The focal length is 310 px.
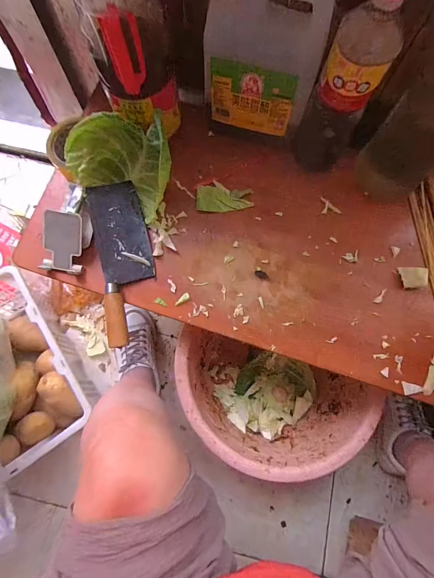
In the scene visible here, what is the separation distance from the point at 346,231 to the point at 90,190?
43.4cm

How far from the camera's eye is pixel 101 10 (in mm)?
340

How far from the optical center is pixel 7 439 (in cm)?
55.4

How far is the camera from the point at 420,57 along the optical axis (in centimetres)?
42.7

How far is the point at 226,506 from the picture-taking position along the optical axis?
0.660 metres

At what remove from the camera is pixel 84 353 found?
72.7 cm

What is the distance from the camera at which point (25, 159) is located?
86.1cm

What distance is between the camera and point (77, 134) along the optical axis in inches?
18.25

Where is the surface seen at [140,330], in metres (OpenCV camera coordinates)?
(-0.172, 0.093, 0.690)

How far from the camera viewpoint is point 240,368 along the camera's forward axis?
27.99 inches

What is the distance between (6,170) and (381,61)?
0.916 m

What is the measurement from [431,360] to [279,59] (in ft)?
1.637

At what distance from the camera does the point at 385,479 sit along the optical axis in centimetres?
66.4

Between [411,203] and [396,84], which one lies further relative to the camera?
[411,203]

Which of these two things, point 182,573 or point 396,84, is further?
point 396,84

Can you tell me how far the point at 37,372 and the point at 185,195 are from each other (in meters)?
0.481

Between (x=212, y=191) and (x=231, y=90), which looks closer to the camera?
(x=231, y=90)

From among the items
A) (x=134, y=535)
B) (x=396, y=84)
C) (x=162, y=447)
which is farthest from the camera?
(x=396, y=84)

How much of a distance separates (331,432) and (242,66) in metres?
0.640

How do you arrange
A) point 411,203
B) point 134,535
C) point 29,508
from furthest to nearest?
1. point 29,508
2. point 411,203
3. point 134,535

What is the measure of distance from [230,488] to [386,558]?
401 millimetres

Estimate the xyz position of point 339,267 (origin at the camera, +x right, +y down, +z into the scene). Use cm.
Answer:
(20.1, -3.5, 50.3)

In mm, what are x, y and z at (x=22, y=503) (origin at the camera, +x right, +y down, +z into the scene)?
(-400, 441, 627)
